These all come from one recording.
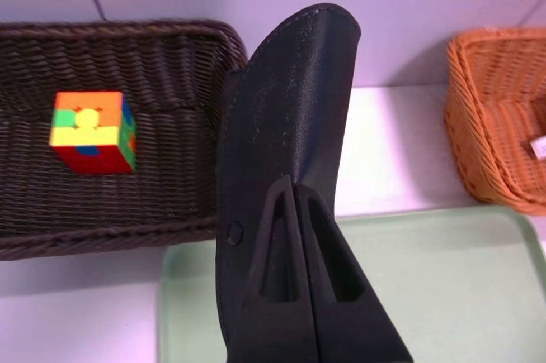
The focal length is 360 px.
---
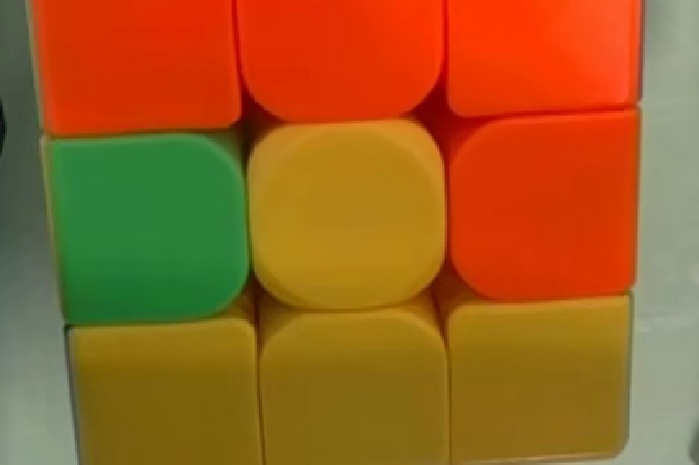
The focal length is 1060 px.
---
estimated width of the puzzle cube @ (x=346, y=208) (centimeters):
2
